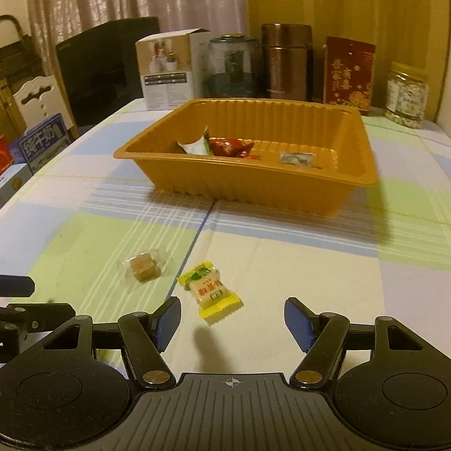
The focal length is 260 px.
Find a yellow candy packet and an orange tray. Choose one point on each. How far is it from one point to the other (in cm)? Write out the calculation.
Yellow candy packet: at (216, 301), depth ≈ 19.0 cm
Orange tray: at (332, 132), depth ≈ 34.0 cm
Difference across the image ≈ 25.8 cm
Depth difference = 34.0 - 19.0 = 15.0 cm
Distance = √(difference across the image² + depth difference²) = √(25.8² + 15.0²) = 29.8 cm
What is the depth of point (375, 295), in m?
0.19
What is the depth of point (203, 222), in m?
0.27
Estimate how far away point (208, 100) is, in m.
0.38
